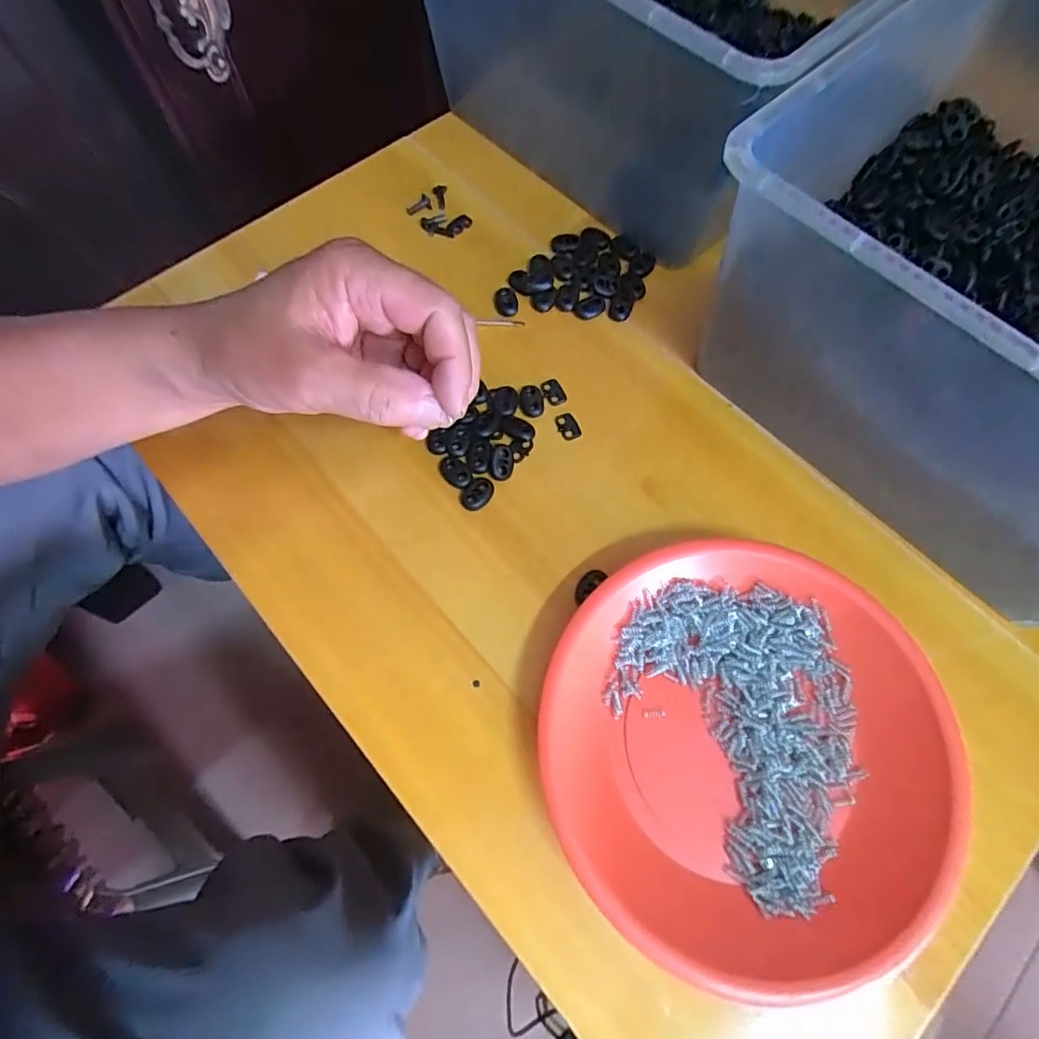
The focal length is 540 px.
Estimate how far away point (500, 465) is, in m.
0.325
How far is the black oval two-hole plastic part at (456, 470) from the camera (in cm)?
32.6
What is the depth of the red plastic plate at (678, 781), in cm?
26.6
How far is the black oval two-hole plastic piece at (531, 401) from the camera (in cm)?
34.5
